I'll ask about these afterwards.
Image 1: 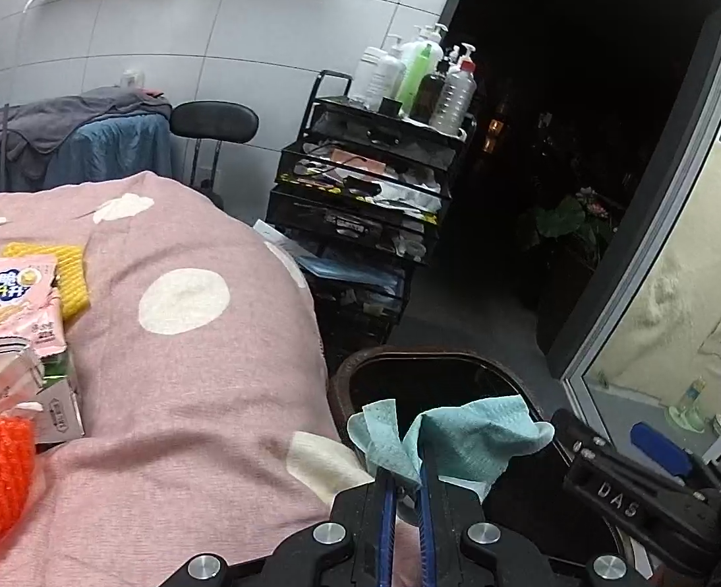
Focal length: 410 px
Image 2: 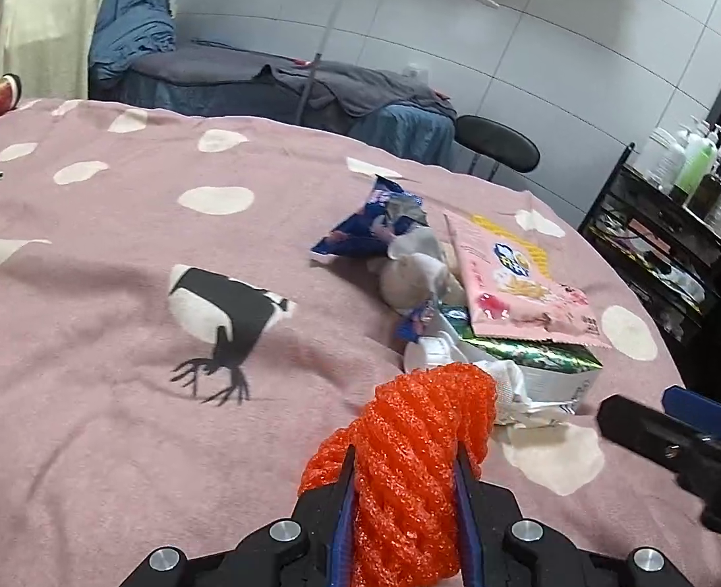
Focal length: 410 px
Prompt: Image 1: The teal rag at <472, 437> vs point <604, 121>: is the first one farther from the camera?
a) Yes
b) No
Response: b) No

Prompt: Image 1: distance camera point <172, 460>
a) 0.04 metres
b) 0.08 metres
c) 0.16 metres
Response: c) 0.16 metres

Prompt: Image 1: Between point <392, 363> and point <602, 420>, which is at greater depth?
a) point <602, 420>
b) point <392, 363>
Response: a) point <602, 420>

